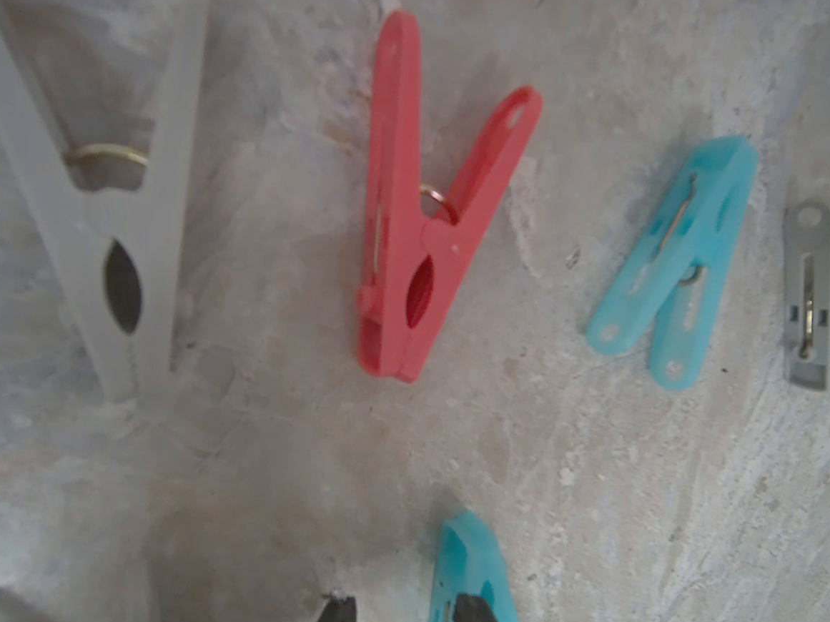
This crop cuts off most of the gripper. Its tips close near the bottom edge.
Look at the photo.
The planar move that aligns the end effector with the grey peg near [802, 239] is 115 mm to the right and 51 mm up.
